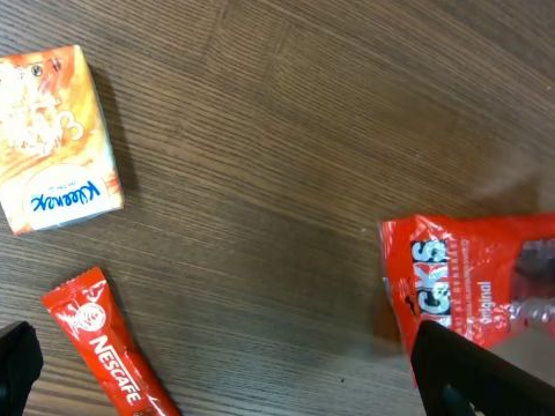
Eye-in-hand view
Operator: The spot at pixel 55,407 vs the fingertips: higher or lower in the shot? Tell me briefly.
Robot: The spot at pixel 55,407 is lower in the shot.
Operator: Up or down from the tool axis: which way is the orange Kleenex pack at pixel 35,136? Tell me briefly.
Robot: Go up.
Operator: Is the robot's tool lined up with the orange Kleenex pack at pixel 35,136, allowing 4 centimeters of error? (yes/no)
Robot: No.
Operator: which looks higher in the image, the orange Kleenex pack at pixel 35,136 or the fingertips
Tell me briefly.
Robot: In the image, the orange Kleenex pack at pixel 35,136 appears higher than the fingertips.
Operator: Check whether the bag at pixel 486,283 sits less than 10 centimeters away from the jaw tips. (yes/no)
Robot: No.
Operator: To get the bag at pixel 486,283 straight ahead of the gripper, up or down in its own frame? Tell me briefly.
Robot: It's down in the gripper's frame.
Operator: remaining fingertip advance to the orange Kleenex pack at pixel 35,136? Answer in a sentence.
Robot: To be level with the orange Kleenex pack at pixel 35,136, the gripper must still advance 8.6 centimeters.
